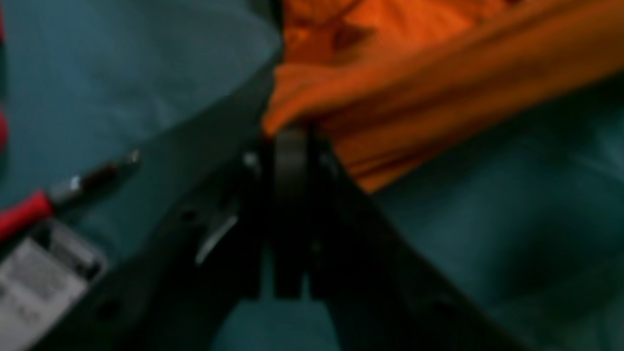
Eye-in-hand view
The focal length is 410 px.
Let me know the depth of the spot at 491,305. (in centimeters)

34.0 centimeters

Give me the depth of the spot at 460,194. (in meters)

0.346 meters

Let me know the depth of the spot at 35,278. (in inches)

8.8 inches

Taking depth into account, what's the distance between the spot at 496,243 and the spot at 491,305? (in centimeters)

5.1 centimeters

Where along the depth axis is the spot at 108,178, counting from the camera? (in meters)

0.258 meters

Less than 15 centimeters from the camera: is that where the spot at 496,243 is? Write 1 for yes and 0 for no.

0

